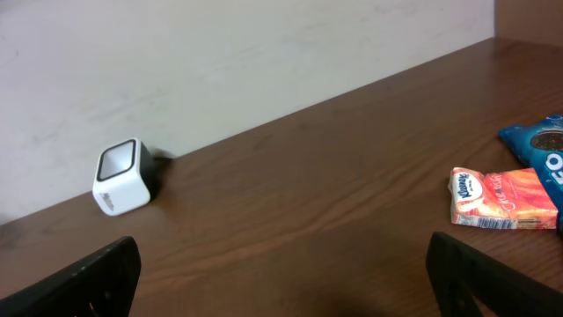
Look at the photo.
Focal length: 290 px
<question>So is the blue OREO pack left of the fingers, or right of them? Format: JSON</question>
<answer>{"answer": "right"}</answer>
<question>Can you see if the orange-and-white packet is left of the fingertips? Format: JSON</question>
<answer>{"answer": false}</answer>
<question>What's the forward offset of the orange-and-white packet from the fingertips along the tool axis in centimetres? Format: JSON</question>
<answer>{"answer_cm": 14.1}</answer>
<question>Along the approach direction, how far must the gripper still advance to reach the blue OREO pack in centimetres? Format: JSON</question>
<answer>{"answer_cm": 20.5}</answer>
